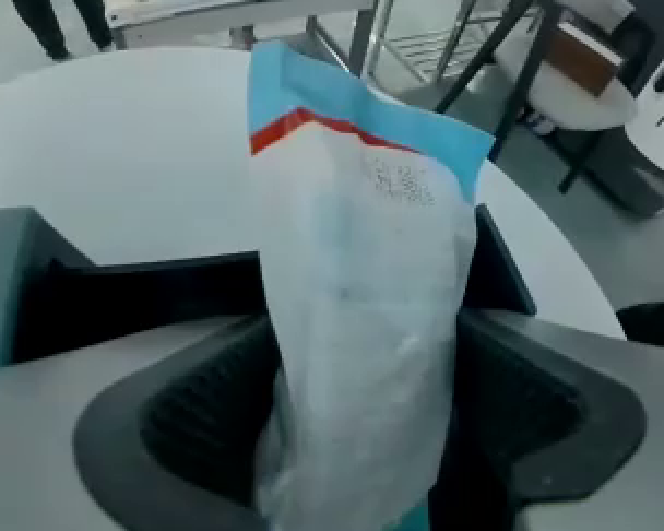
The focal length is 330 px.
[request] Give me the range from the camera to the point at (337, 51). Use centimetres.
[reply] 101.8 centimetres.
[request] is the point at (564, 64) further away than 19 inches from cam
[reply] Yes.
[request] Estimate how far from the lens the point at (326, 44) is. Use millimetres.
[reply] 1031 millimetres.
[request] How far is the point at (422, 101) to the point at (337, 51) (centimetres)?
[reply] 51.3 centimetres.
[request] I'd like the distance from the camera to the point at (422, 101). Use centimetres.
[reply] 133.2 centimetres.
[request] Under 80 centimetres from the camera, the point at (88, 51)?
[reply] No.
